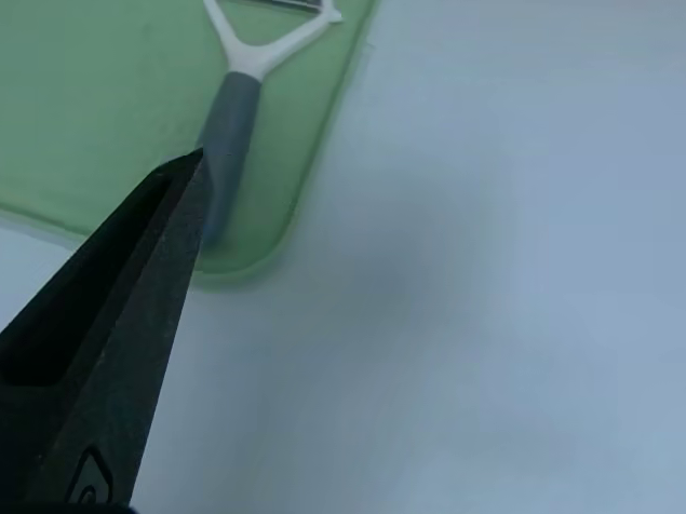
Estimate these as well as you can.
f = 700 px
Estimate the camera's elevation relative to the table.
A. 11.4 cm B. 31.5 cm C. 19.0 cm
B. 31.5 cm
